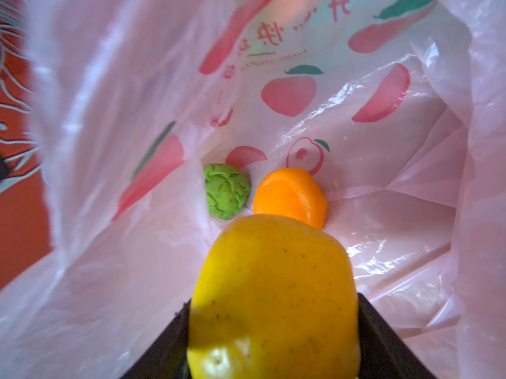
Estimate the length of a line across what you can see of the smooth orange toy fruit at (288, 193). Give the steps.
True size ≈ 7.2 cm
Endpoints: (258, 186), (327, 203)
Size in the image = sqrt((327 - 258)^2 + (203 - 186)^2) = 71 px
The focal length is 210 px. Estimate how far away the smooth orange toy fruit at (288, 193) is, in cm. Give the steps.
Depth = focal length * true size / size in the image = 210 * 7.2 / 71 = 21.3 cm
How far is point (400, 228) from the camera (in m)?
0.181
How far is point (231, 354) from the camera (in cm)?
6.5
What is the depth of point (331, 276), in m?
0.080
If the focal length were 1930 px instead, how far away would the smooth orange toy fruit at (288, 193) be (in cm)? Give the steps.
Depth = focal length * true size / size in the image = 1930 * 7.2 / 71 = 195.7 cm
